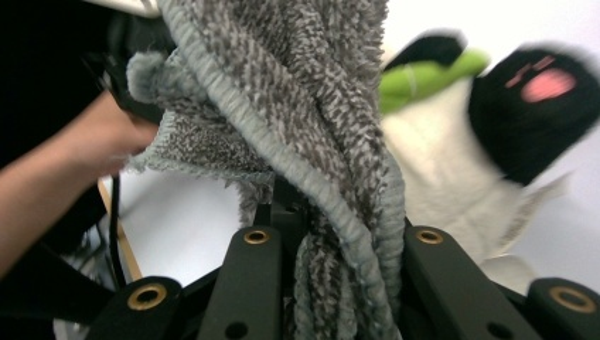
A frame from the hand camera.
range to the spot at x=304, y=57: 8.4 cm
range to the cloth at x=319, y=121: 8.2 cm
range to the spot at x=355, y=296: 7.3 cm
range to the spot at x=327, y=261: 7.5 cm
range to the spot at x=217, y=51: 7.3 cm
